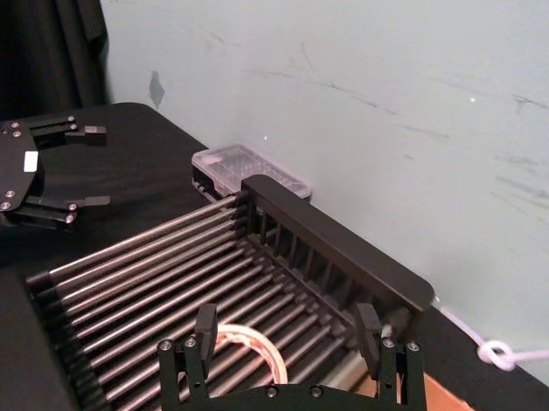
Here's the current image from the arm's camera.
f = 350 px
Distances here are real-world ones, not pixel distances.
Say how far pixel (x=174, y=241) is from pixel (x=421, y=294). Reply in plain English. From pixel (x=174, y=241) to pixel (x=421, y=294) it is 22.3 cm.
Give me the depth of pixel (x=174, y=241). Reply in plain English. The estimated depth of pixel (x=174, y=241) from the camera is 33.1 cm.
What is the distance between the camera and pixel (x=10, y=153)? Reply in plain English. The z-distance from the camera to pixel (x=10, y=153) is 27.3 cm.
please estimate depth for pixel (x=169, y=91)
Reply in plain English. The photo places pixel (x=169, y=91) at a depth of 66.8 cm.
